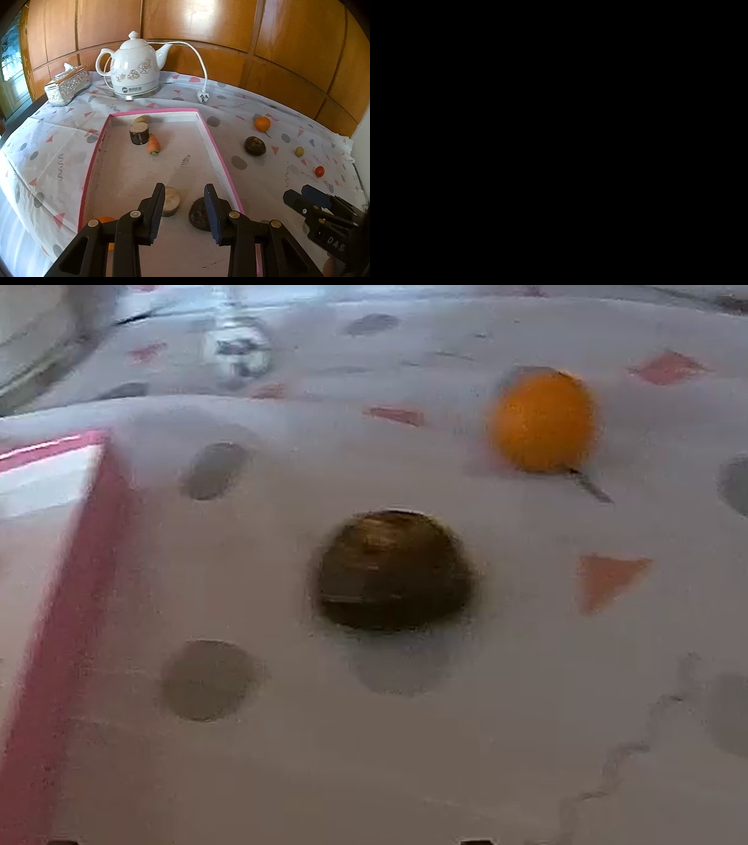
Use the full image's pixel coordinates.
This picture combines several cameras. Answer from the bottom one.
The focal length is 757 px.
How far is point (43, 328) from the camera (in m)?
0.429
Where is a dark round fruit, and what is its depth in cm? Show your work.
Position in the image: (392, 573)
Opposite edges: (313, 571), (471, 571)
Apparent size = 471 - 313 = 158 px
Real size ~ 4.8 cm
Distance = focal length * real size / apparent size = 757 * 4.8 / 158 = 23.0 cm
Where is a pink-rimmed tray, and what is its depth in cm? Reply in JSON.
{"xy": [52, 656], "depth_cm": 21.9}
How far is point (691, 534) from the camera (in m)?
0.229
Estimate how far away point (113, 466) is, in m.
0.295
